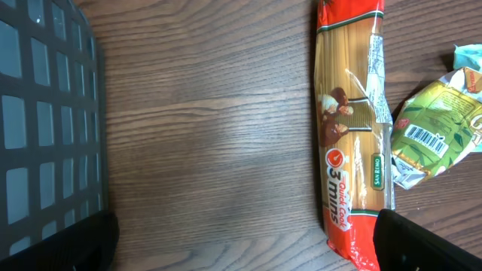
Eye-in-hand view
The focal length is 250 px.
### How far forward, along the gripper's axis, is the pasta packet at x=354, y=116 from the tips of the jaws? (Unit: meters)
0.137

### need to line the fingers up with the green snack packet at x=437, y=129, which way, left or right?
right

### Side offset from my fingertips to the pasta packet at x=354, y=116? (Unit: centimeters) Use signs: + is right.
10.3

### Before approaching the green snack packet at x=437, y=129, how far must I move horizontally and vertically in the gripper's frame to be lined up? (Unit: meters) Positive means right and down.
0.193, 0.026

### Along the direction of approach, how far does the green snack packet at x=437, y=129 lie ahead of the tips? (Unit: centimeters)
14.7

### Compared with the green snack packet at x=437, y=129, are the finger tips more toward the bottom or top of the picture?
bottom

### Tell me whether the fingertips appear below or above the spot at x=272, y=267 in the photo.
above

